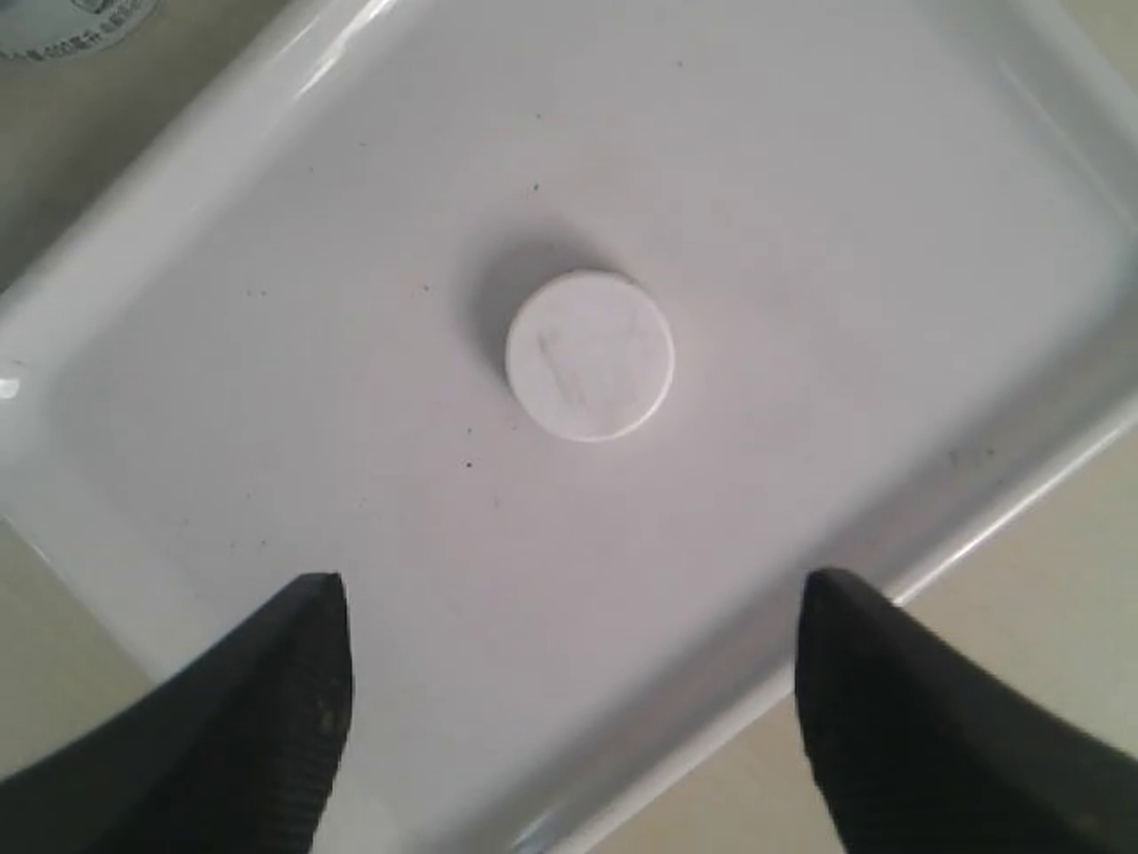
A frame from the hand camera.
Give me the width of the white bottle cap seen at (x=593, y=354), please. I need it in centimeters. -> 4.0 cm.
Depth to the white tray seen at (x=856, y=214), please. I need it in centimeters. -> 20.7 cm.
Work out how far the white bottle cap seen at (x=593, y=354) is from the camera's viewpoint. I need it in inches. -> 8.1 in.
